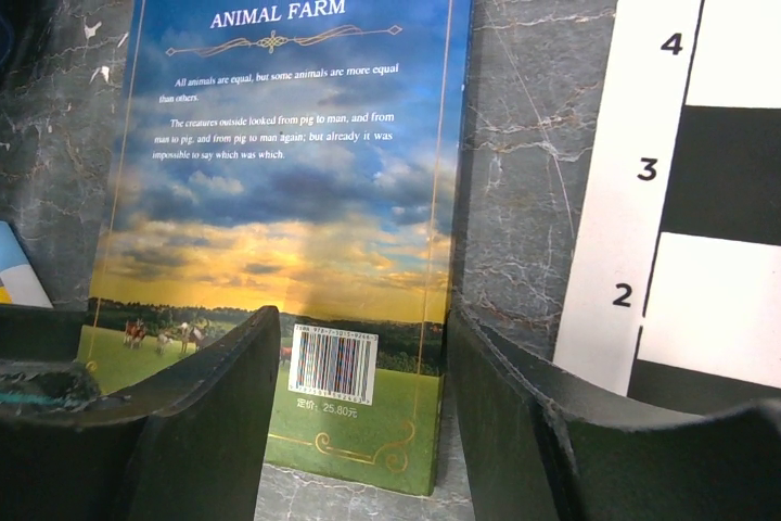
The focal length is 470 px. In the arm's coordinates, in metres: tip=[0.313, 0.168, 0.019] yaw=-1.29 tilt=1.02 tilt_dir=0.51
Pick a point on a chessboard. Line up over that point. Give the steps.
Chessboard: at (693, 330)
Spot straight below the gripper: (366, 314)
Gap right in the picture ≈ 0.094 m
Gap up in the picture ≈ -0.004 m
Picture right, in the arm's axes = (cos(yaw), sin(yaw)) = (cos(-1.29), sin(-1.29)) = (0.277, -0.961)
Picture up, in the arm's axes = (-sin(yaw), cos(yaw)) = (0.961, 0.277)
Move = gap right × picture right + gap up × picture up = 0.094 × (0.277, -0.961) + (-0.004) × (0.961, 0.277) = (0.022, -0.091) m
Target = tip + move = (0.313, 0.168) + (0.022, -0.091) = (0.335, 0.077) m
Length of the move = √(0.022² + (-0.091)²) = 0.094 m
Already lined up (within 0.02 m)? 0.094 ≥ 0.02, so no
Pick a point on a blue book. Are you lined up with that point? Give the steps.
Blue book: at (284, 157)
Spot straight below the gripper: (366, 314)
Gap right in the picture ≈ -0.031 m
Gap up in the picture ≈ 0.056 m
Picture right, in the arm's axes = (cos(yaw), sin(yaw)) = (cos(-1.29), sin(-1.29)) = (0.277, -0.961)
Picture up, in the arm's axes = (-sin(yaw), cos(yaw)) = (0.961, 0.277)
Move = gap right × picture right + gap up × picture up = -0.031 × (0.277, -0.961) + 0.056 × (0.961, 0.277) = (0.045, 0.045) m
Target = tip + move = (0.313, 0.168) + (0.045, 0.045) = (0.358, 0.213) m
Length of the move = √(0.045² + 0.045²) = 0.064 m
Lined up (within 0.02 m)? 0.064 ≥ 0.02, so no
